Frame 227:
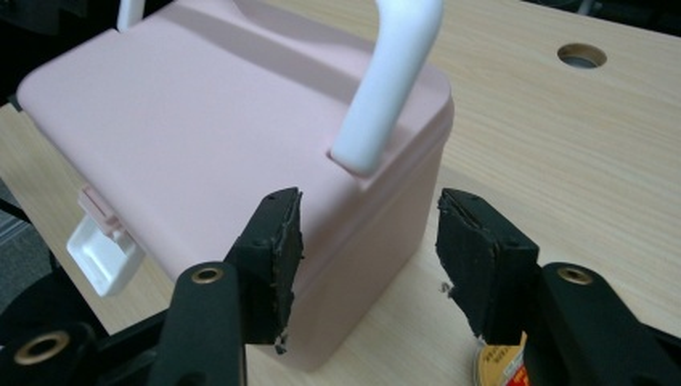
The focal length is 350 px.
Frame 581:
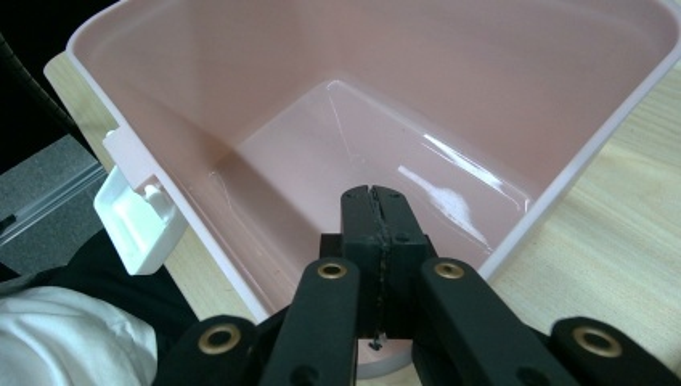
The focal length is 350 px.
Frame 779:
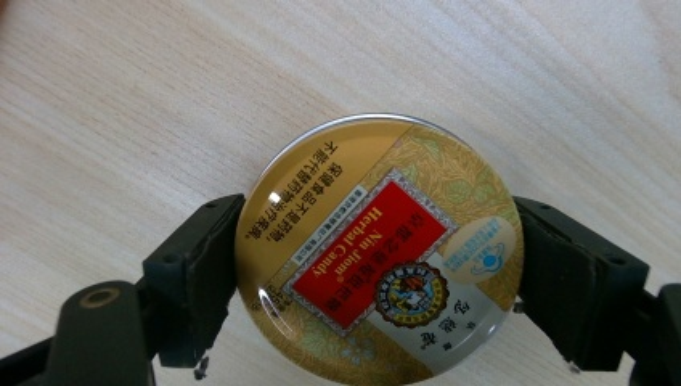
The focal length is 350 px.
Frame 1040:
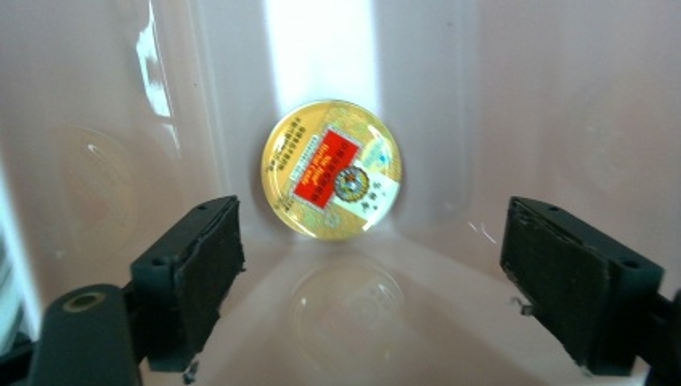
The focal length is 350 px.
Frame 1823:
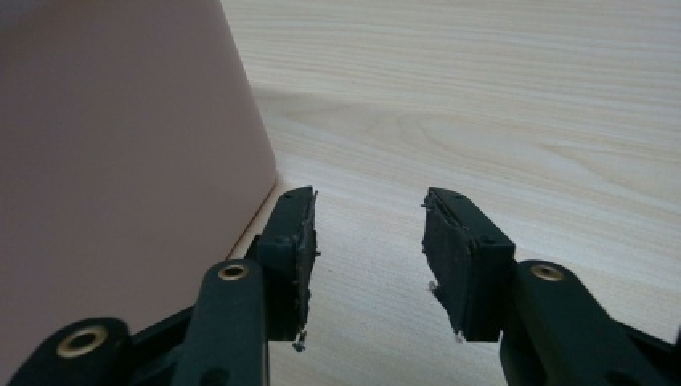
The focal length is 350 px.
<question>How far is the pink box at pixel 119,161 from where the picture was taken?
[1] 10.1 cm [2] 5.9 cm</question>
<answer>1</answer>
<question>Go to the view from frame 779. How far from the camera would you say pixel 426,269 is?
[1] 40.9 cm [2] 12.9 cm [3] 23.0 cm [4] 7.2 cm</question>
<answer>4</answer>
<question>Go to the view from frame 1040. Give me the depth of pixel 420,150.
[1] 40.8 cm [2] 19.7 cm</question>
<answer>2</answer>
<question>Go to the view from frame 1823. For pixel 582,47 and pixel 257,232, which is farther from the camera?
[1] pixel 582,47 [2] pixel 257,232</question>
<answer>1</answer>
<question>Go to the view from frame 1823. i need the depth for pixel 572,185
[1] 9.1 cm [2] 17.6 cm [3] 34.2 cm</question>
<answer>2</answer>
